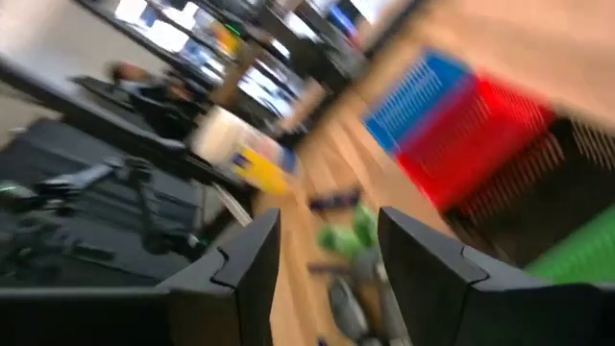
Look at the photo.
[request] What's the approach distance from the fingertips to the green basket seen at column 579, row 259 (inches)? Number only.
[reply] 5.3
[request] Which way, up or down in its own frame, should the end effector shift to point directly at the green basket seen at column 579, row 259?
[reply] down
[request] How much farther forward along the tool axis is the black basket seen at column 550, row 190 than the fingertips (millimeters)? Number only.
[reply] 193
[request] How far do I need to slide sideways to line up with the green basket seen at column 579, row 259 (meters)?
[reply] right: 0.234
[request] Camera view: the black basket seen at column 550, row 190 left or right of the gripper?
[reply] right
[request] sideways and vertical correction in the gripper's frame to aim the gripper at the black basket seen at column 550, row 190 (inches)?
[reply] right: 9.4 and down: 2.9
